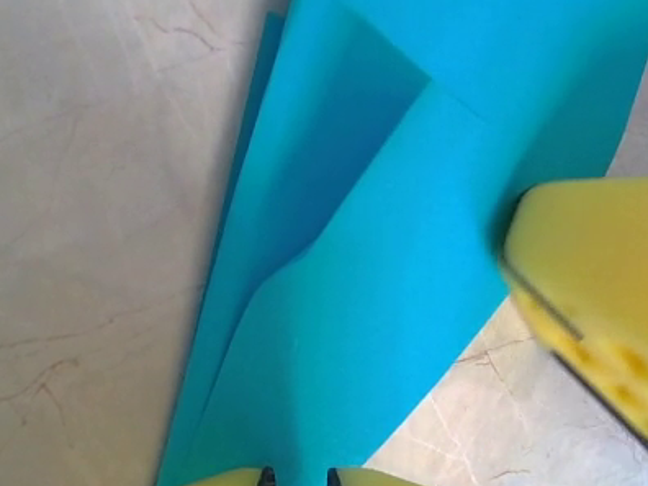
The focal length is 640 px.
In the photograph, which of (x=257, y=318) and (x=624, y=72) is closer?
(x=257, y=318)

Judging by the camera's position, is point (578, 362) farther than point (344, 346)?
Yes

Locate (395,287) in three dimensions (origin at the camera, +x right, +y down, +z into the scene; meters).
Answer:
(0.011, 0.007, 0.101)

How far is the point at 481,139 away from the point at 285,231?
0.139 feet

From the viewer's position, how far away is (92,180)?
64 mm

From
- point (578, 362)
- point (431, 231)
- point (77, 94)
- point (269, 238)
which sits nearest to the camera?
point (77, 94)

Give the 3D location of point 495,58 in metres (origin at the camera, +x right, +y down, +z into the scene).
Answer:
(0.027, -0.029, 0.104)

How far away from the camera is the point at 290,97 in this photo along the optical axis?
78 mm

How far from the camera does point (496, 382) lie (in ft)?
0.440

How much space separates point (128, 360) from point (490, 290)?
0.238 feet

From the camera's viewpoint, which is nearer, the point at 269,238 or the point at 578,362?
the point at 269,238

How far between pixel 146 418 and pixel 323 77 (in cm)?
4.7

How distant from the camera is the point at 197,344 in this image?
7.7 centimetres

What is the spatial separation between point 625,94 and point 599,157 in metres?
0.015

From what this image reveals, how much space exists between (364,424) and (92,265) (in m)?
0.056

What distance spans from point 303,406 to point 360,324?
0.049 feet

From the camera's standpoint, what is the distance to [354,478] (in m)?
0.082

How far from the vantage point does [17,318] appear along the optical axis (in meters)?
0.062

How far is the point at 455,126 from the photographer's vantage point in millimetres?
102

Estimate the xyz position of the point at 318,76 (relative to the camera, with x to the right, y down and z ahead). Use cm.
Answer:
(-0.1, -2.1, 8.0)

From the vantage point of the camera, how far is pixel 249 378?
0.276 ft

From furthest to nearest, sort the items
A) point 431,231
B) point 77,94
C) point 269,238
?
point 431,231 > point 269,238 > point 77,94

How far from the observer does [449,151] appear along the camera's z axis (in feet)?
0.334
